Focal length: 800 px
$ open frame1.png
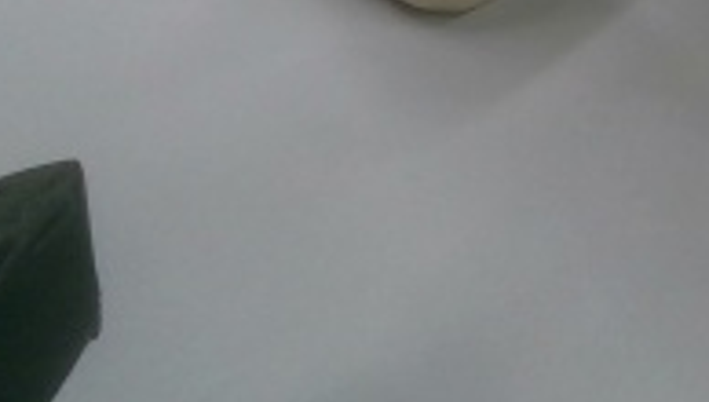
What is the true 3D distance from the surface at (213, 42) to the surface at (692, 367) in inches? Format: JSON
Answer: {"answer_in": 5.8}
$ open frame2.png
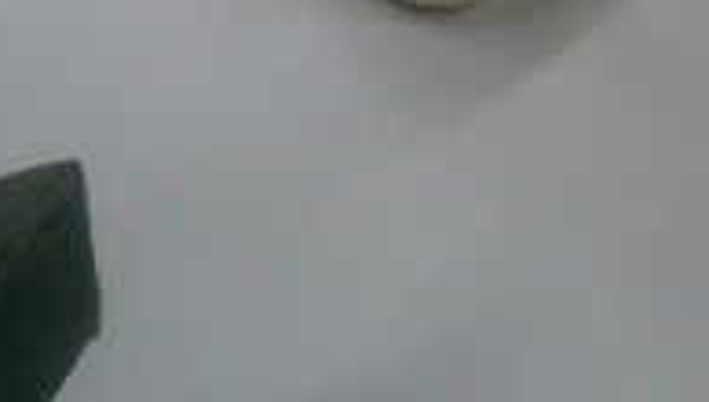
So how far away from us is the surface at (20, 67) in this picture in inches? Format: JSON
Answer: {"answer_in": 8.2}
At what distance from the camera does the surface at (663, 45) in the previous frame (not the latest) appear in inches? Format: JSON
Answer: {"answer_in": 9.6}
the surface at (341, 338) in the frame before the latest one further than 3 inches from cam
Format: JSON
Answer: {"answer": true}
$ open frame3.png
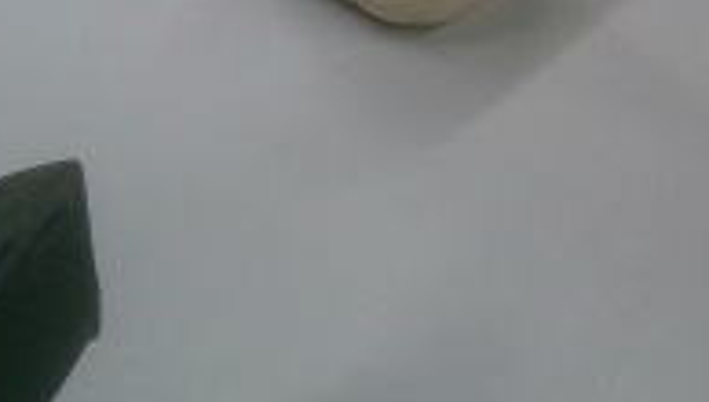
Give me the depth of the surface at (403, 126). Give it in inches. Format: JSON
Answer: {"answer_in": 8.3}
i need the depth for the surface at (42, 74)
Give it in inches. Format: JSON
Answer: {"answer_in": 8.3}
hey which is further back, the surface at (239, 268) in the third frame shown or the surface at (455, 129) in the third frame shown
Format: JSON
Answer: {"answer": "surface at (455, 129) in the third frame shown"}
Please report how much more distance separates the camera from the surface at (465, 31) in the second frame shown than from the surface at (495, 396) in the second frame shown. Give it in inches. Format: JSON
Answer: {"answer_in": 3.0}
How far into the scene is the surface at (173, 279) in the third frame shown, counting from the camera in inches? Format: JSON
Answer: {"answer_in": 6.8}
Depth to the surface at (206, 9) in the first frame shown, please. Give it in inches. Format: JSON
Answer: {"answer_in": 9.2}
